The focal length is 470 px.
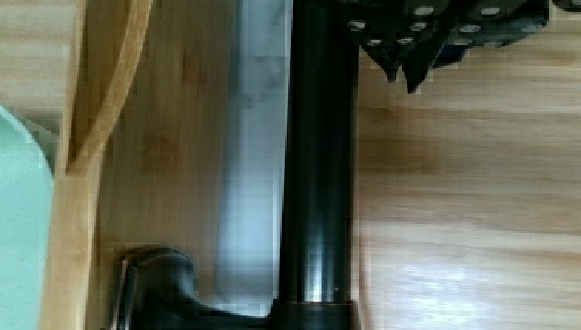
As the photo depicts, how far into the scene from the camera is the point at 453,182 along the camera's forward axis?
0.682ft

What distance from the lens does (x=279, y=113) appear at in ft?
0.743

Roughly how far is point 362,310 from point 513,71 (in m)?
0.126

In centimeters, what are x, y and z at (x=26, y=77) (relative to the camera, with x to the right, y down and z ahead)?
(-13.0, -4.3, 24.1)

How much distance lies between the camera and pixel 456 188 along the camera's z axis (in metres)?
0.207

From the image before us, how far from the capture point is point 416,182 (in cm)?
21.0

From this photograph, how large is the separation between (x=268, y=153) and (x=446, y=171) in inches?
3.20

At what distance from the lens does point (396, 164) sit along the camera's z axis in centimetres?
21.3

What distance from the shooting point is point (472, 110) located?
0.211 meters

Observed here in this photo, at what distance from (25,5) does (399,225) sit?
21.5 centimetres

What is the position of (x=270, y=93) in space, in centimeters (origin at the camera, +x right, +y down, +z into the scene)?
(-1.0, -3.4, 22.8)

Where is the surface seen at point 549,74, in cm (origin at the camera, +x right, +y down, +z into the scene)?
(11.5, -4.0, 20.8)

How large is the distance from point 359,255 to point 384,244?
0.012m

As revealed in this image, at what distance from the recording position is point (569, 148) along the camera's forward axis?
202 millimetres

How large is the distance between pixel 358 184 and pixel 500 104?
0.239 feet

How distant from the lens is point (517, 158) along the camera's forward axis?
0.673 ft

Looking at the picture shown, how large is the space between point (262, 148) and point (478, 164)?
0.098 metres

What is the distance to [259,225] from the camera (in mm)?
220
